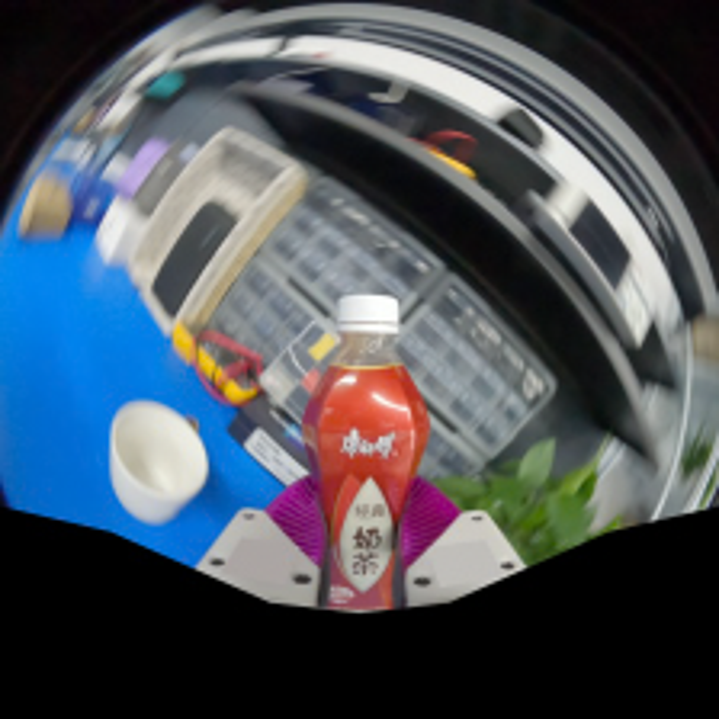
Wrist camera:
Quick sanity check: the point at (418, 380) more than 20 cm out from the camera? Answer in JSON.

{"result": true}

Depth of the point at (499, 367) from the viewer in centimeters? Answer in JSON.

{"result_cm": 41.8}

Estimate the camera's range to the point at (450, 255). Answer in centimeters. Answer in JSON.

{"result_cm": 53.8}

